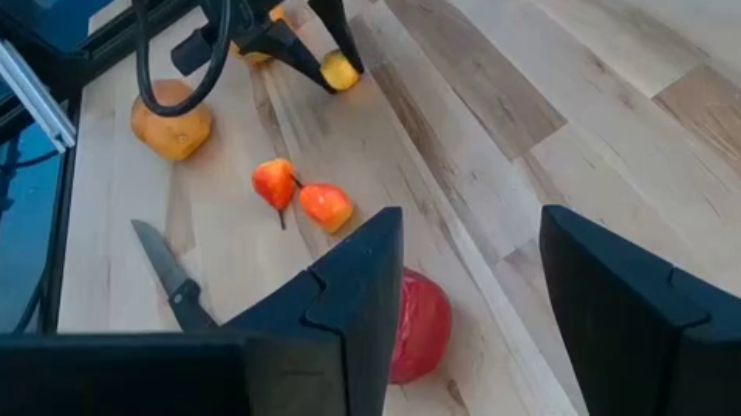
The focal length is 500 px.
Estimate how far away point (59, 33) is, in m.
0.64
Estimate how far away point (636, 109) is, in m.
0.29
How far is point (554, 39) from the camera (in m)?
0.35
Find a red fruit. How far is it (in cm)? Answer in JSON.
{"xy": [427, 314], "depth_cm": 23.2}
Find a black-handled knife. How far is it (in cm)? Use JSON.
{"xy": [183, 289], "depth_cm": 34.4}
